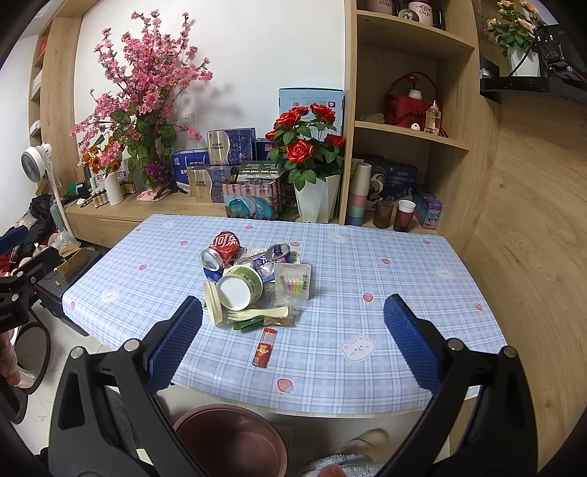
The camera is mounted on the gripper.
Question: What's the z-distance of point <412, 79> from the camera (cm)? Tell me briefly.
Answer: The distance from the camera to point <412, 79> is 64.6 cm.

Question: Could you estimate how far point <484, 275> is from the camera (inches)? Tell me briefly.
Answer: Looking through the camera, point <484, 275> is about 22.7 in away.

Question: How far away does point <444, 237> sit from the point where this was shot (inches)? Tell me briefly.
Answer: The depth of point <444, 237> is 29.0 in.

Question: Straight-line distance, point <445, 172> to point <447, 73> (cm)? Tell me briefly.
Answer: The real-world distance between point <445, 172> and point <447, 73> is approximately 43.1 cm.

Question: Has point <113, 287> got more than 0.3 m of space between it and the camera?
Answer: yes

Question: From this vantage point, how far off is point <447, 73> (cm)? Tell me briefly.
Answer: From the viewpoint of this photo, point <447, 73> is 57.0 cm away.

